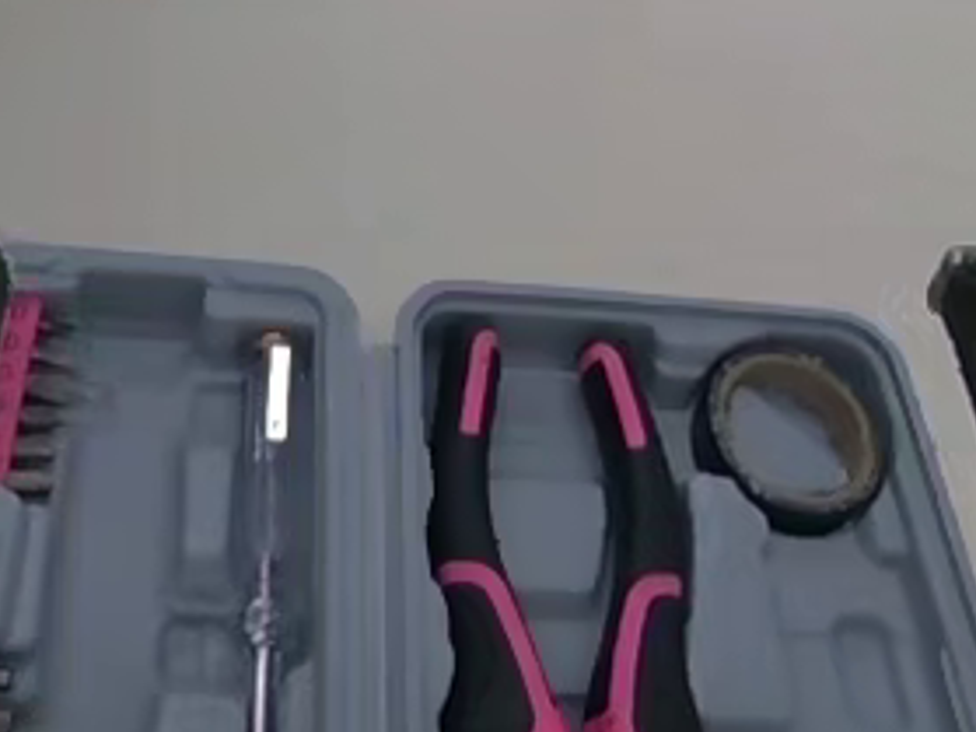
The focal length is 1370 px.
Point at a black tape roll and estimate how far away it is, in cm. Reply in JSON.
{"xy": [799, 380], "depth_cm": 31.4}
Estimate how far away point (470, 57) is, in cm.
39.0
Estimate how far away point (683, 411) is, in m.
0.313
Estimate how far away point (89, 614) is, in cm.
26.1
